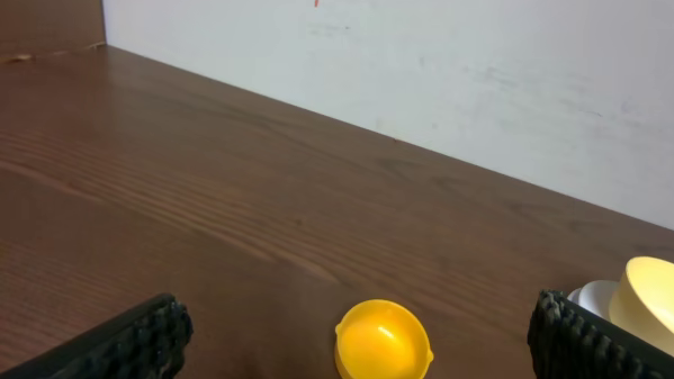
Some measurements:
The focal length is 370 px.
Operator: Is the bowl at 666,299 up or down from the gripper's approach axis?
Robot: down
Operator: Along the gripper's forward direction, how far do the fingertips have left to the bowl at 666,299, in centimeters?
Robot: about 18.1 cm
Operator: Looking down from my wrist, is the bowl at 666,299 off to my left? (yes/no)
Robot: no
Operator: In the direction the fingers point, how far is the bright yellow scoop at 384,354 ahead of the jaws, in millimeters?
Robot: about 113 mm
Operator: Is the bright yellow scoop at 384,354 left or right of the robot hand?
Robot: right
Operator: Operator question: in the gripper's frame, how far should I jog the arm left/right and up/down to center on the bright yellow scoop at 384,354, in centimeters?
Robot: 1.6 cm right, then 15.2 cm down
